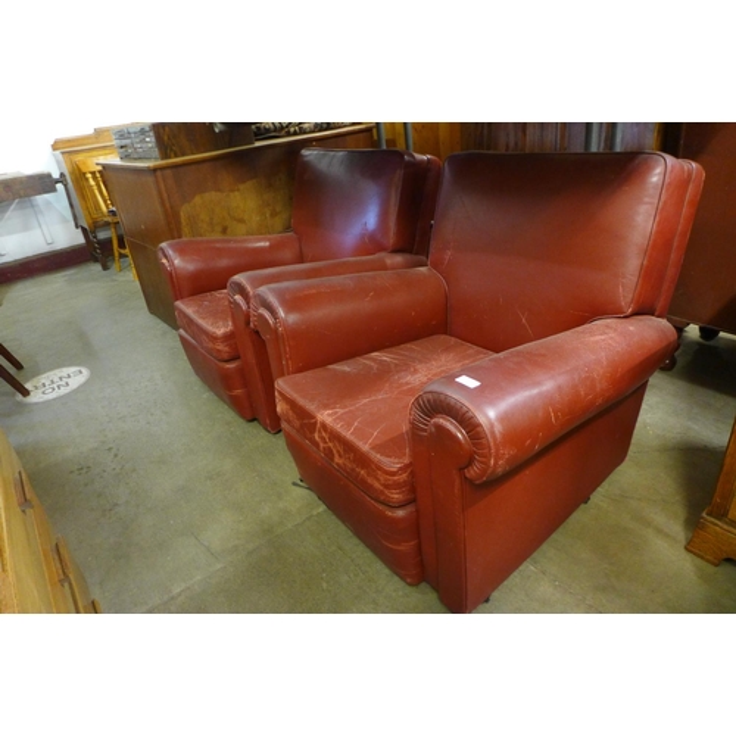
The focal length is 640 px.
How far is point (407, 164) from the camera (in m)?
2.077
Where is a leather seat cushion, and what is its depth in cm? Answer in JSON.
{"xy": [370, 409], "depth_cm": 151.5}
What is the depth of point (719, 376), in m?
2.276
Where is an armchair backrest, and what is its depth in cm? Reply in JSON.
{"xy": [560, 240], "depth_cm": 159.2}
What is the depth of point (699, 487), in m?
1.781
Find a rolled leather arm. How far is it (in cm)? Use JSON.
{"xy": [543, 390], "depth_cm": 120.2}
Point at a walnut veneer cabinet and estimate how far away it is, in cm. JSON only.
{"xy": [209, 197], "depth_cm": 272.5}
